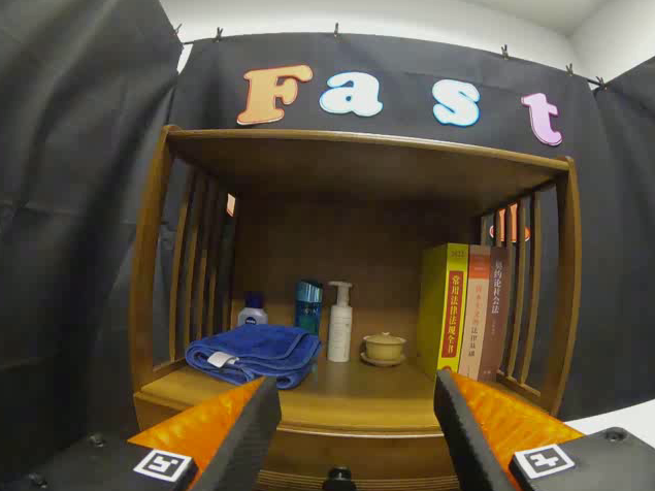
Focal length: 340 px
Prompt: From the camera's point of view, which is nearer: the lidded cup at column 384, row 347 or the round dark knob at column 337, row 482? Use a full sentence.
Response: Out of the lidded cup at column 384, row 347 and the round dark knob at column 337, row 482, closest to the camera is the round dark knob.

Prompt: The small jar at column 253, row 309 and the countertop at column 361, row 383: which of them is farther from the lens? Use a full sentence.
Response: Between the countertop at column 361, row 383 and the small jar at column 253, row 309, the one that lies farther from the camera is the small jar.

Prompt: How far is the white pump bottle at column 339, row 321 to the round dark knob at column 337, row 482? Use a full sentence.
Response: Measured in 3D, the distance from the white pump bottle at column 339, row 321 to the round dark knob at column 337, row 482 is 39.0 cm.

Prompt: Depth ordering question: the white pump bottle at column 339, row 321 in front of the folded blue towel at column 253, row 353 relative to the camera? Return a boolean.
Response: False

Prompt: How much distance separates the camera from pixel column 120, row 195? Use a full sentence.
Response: From the lens, pixel column 120, row 195 is about 101.9 cm away.

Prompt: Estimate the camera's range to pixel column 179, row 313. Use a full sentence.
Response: The distance from the camera to pixel column 179, row 313 is 53.4 cm.

